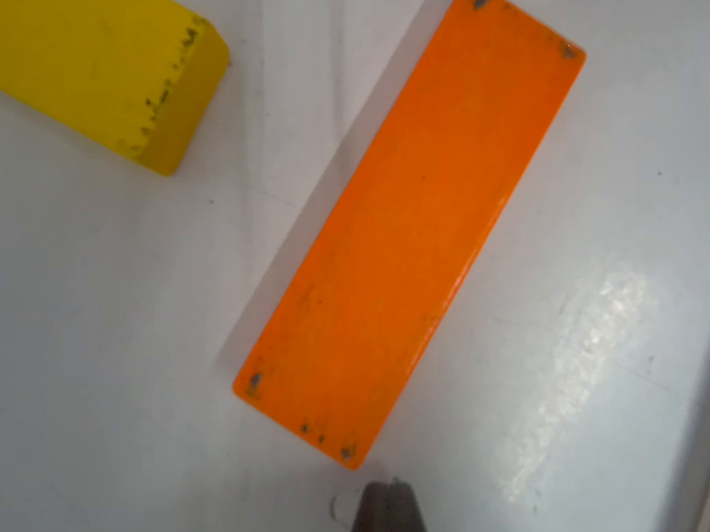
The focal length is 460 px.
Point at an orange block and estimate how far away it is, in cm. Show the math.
Pixel: (336, 352)
Edge pixels: (292, 431), (531, 18)
Apparent size = sqrt((531 - 292)**2 + (431 - 18)**2) = 477 px
Real size ~ 8.6 cm
Distance = focal length * real size / apparent size = 460 * 8.6 / 477 = 8.3 cm
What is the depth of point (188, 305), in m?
0.10
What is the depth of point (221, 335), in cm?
10.0
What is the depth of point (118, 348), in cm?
9.9
